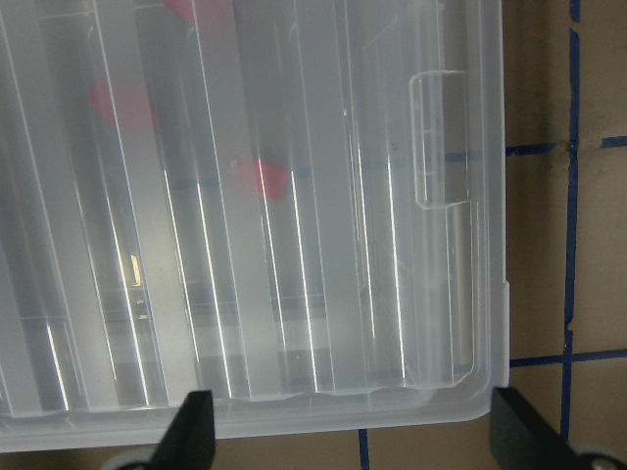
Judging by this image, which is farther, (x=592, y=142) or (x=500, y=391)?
(x=592, y=142)

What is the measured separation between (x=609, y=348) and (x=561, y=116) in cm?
26.8

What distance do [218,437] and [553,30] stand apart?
470 mm

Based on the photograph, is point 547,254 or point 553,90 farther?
point 547,254

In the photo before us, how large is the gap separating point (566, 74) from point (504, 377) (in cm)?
31.6

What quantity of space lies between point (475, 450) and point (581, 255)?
0.852ft

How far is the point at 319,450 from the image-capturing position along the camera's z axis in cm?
53.8

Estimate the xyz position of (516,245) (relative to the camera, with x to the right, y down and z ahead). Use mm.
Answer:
(211, 14, 484)

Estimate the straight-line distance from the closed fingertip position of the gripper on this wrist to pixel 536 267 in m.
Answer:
0.399

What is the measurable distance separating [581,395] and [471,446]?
0.140 metres

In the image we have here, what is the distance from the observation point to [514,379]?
1.704 feet

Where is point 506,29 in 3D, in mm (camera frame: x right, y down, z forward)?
(181, -197, 439)

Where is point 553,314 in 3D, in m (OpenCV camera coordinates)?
(0.259, 0.092, 0.501)

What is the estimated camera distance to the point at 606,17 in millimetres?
436

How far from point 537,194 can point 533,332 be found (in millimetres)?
156

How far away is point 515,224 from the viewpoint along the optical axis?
480 mm

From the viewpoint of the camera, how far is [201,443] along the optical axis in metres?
0.130

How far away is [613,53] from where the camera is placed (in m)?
0.443

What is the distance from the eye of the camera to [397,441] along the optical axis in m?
0.536

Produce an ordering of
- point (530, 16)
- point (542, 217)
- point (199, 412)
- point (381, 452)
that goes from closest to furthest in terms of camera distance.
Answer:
point (199, 412)
point (530, 16)
point (542, 217)
point (381, 452)

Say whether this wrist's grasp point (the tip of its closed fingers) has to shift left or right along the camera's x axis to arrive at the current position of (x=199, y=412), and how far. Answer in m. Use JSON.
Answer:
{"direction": "left", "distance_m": 0.045}

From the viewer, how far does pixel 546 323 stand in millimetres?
503

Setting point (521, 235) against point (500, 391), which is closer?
point (500, 391)

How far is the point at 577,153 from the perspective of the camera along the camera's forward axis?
46.4 centimetres

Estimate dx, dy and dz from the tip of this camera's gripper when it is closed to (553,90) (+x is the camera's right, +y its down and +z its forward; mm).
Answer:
(222, -201, 291)

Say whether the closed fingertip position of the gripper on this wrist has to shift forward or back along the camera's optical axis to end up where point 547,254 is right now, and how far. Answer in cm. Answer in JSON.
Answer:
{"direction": "forward", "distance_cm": 32.7}

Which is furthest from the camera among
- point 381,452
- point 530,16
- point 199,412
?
point 381,452
